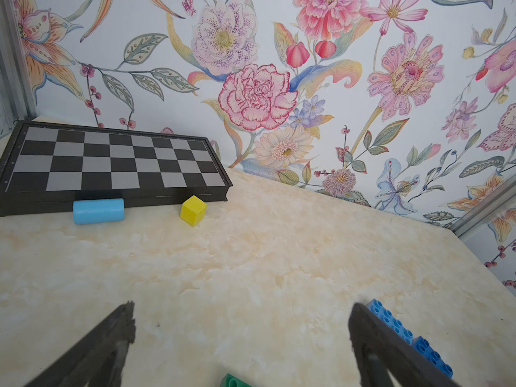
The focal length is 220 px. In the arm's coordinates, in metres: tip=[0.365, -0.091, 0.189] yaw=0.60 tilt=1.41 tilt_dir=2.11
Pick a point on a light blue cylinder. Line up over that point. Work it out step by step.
Light blue cylinder: pixel (98, 211)
Spot straight below the gripper: below the picture
Error right in the picture ≈ -0.146 m
Error up in the picture ≈ 0.173 m
Picture right, in the arm's axes = (cos(yaw), sin(yaw)) = (cos(0.60), sin(0.60)) = (0.825, 0.565)
Picture up, in the arm's axes = (-sin(yaw), cos(yaw)) = (-0.565, 0.825)
Move = error right × picture right + error up × picture up = -0.146 × (0.825, 0.565) + 0.173 × (-0.565, 0.825) = (-0.218, 0.060) m
Goal = tip + move = (0.365, -0.091) + (-0.218, 0.060) = (0.147, -0.031) m
Length of the move = √((-0.218)² + 0.060²) = 0.226 m
Already lined up (within 0.02 m)? 0.226 ≥ 0.02, so no
